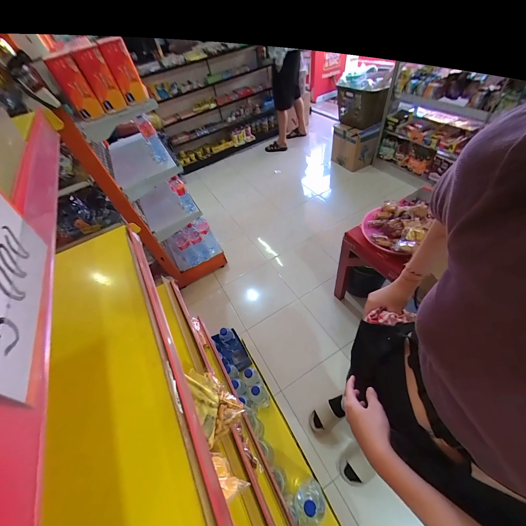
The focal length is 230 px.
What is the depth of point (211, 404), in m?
0.445
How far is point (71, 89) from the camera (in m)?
0.898
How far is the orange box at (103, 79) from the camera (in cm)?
90.3
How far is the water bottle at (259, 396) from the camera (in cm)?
96.5
